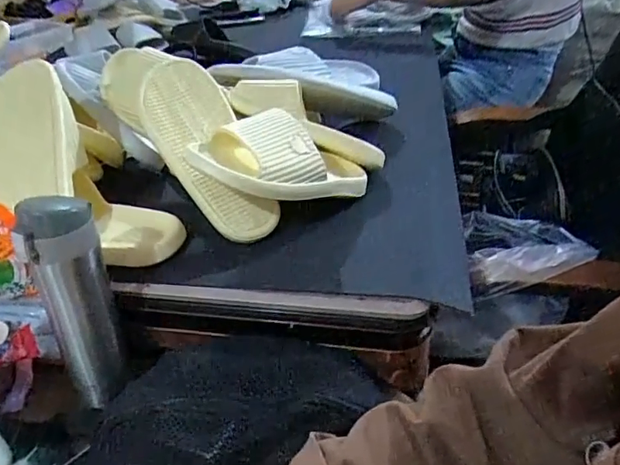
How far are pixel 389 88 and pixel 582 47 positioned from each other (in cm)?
61.7

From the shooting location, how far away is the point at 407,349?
513 millimetres

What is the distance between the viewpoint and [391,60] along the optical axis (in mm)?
1247

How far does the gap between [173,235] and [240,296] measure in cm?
11.1

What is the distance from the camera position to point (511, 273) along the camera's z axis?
2.405 ft

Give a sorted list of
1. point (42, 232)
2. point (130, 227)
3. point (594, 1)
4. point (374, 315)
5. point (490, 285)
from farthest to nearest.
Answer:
point (594, 1) → point (490, 285) → point (130, 227) → point (374, 315) → point (42, 232)

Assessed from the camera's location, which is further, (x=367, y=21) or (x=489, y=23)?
(x=489, y=23)

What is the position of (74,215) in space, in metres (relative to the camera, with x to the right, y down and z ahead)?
(-0.210, -0.015, 0.439)

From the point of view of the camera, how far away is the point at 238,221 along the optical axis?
0.561m

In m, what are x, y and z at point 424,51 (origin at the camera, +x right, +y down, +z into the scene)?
(0.286, -0.457, 1.307)

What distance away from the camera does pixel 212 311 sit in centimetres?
52.9

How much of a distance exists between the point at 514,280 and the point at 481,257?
0.055 metres

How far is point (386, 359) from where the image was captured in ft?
1.705

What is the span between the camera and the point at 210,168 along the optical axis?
0.482 meters

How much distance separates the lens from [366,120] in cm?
85.5

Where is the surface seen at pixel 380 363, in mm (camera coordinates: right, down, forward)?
(70, 132, 522)

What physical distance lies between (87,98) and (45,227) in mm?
357

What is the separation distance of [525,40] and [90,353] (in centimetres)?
133.9

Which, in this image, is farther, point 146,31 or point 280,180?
point 146,31

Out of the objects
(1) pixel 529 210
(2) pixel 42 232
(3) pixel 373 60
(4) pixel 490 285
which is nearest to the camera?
(2) pixel 42 232

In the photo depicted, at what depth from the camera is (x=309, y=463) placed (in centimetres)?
31.4

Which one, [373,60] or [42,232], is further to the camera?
[373,60]

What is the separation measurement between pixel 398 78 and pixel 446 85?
0.717 feet
